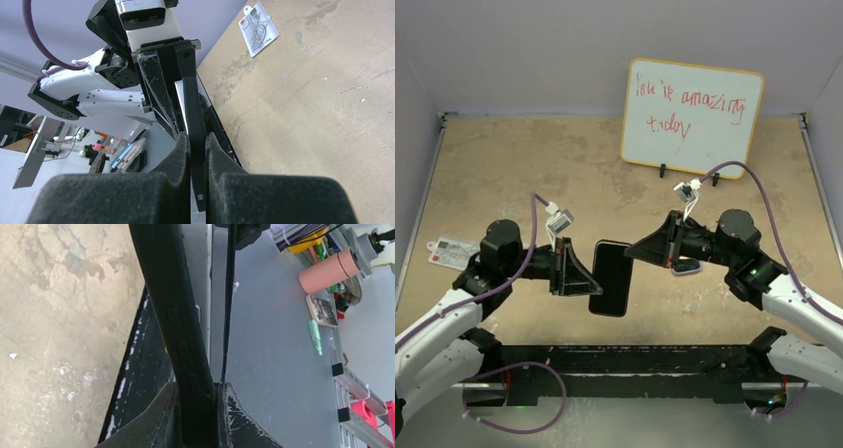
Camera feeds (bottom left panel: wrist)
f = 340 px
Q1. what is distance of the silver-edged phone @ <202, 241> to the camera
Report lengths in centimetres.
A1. roughly 7.7 centimetres

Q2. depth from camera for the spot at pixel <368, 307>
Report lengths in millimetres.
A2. roughly 2745 millimetres

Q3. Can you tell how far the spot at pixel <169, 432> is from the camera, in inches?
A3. roughly 3.7 inches

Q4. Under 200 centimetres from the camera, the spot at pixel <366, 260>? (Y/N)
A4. Y

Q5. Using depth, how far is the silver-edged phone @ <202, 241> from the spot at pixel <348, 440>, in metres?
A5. roughly 0.761 metres

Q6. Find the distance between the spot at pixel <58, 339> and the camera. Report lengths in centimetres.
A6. roughly 32.6 centimetres

